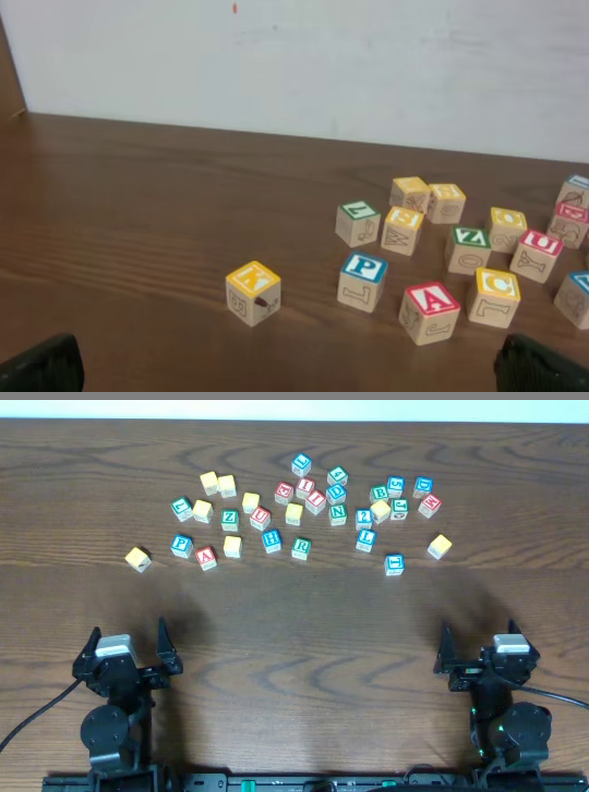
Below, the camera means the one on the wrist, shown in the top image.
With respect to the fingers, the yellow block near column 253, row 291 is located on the left.
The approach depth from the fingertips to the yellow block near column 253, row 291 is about 17.5 centimetres.
